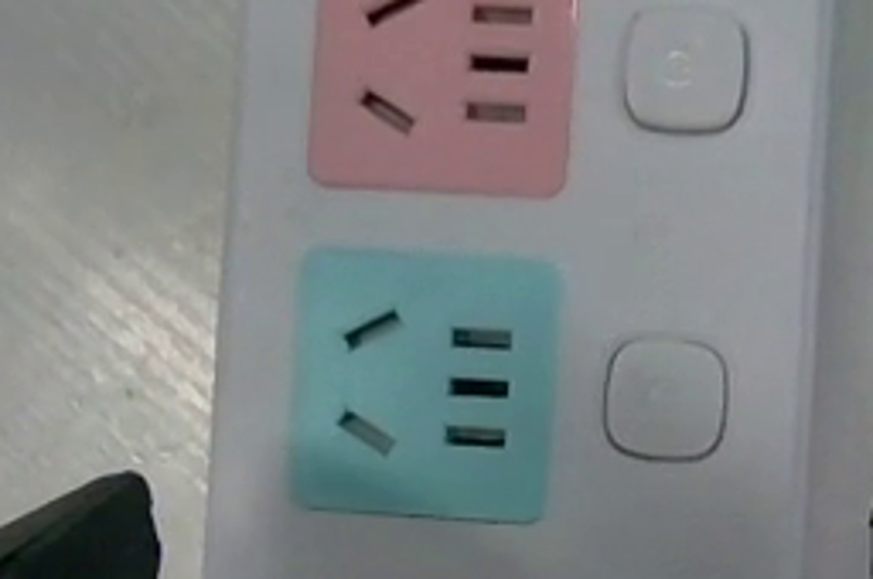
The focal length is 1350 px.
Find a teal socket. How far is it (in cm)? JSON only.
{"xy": [424, 389], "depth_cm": 17.1}
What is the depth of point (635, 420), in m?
0.17
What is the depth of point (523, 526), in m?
0.17
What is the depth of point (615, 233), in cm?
17.0
